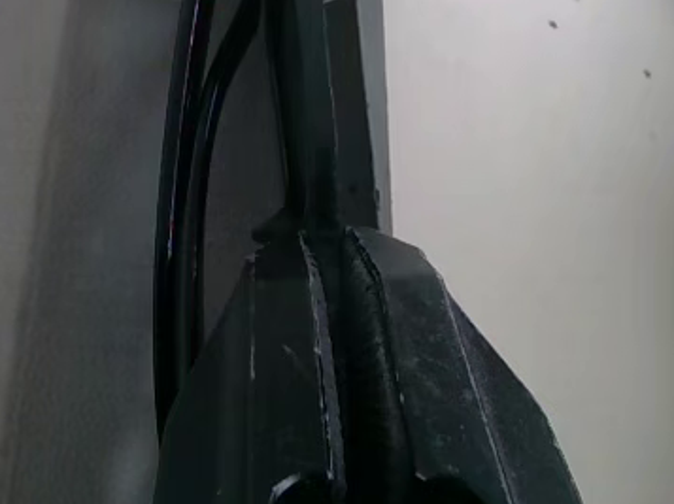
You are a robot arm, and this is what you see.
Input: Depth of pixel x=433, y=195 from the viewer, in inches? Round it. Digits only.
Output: 7
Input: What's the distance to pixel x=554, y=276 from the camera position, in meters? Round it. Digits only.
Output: 0.19
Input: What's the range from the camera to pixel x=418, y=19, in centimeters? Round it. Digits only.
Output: 19
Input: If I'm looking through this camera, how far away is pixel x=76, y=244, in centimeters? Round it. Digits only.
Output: 12
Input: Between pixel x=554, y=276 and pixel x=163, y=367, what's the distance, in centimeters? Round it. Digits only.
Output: 11
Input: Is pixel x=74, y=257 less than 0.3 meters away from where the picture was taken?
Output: Yes.
